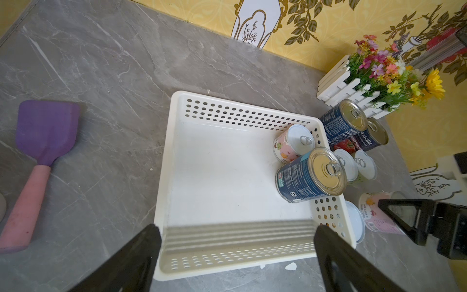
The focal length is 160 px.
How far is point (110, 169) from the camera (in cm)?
28.1
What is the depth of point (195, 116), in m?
0.348
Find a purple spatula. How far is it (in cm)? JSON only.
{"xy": [47, 120], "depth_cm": 26.5}
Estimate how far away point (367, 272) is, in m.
0.062
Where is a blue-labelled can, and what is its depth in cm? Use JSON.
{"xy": [312, 177], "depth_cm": 28.5}
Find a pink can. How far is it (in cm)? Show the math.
Pixel: (294, 143)
Endpoints: (274, 152), (310, 133)
Apparent span = √((310 - 274)² + (152 - 133)²) = 41 px
Physical span ≈ 9.5 cm
Distance = focal length · physical span / apparent span = 160 · 9.5 / 41 = 37.1 cm
